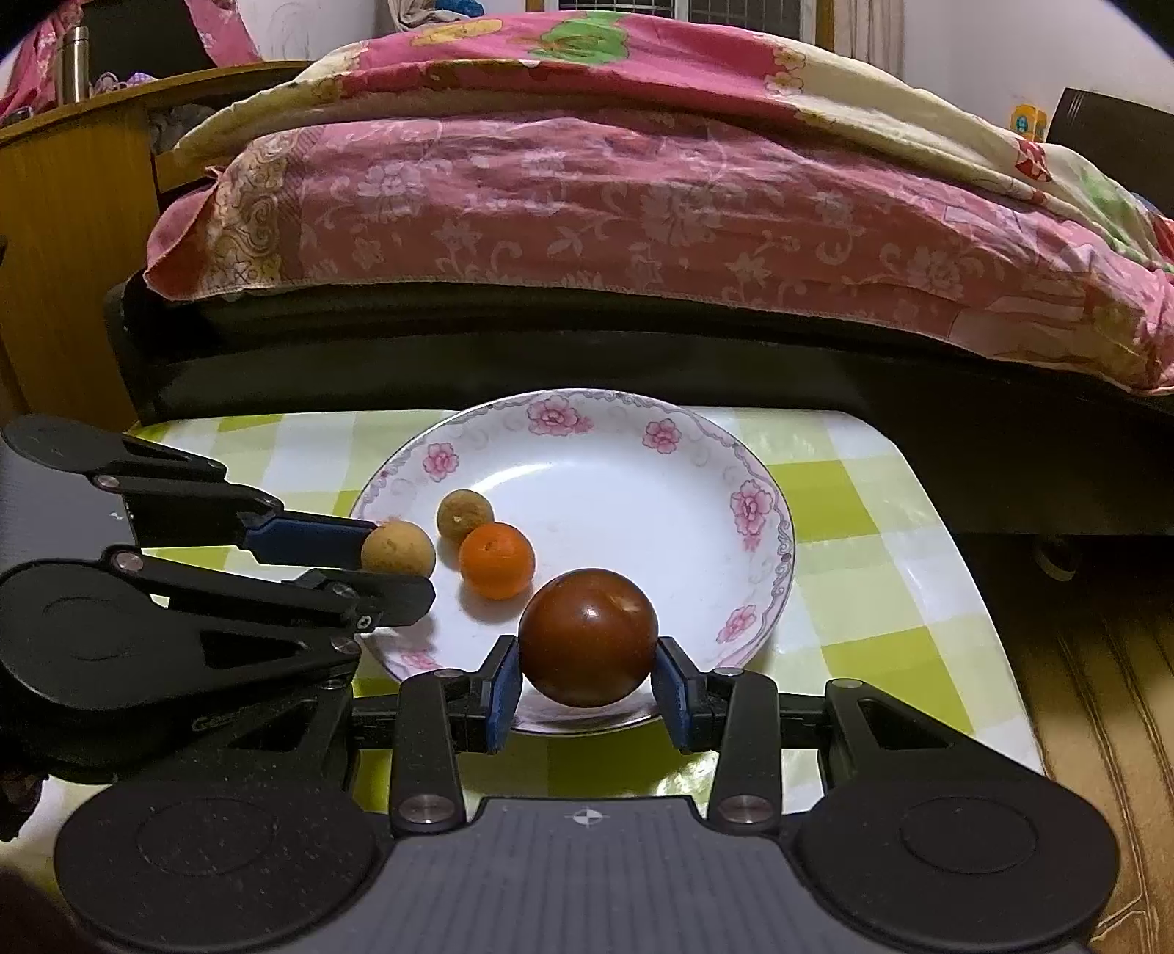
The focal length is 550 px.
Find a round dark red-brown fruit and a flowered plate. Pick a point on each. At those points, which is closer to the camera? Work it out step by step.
Round dark red-brown fruit: at (588, 627), depth ~ 13.5 cm
Flowered plate: at (629, 485), depth ~ 26.1 cm
Compare the depths: 13.5 < 26.1
Closer to the camera: round dark red-brown fruit
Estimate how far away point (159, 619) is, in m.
0.080
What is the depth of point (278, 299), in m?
0.294
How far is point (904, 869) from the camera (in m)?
0.039
